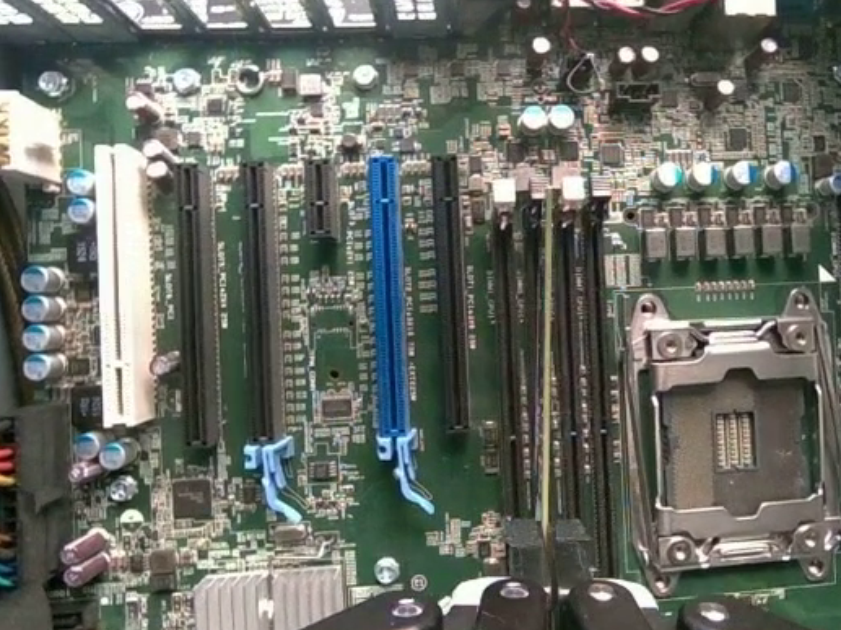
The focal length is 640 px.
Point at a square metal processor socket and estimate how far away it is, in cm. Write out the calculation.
Position in the image: (734, 441)
Edges: (727, 318), (742, 561)
Size in the image = √((742 − 727)² + (561 − 318)²) = 243 px
True size ≈ 8.4 cm
Depth = focal length × true size ÷ size in the image = 640 × 8.4 ÷ 243 = 22.1 cm
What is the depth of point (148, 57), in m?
0.211
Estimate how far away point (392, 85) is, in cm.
21.8
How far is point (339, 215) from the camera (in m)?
0.215
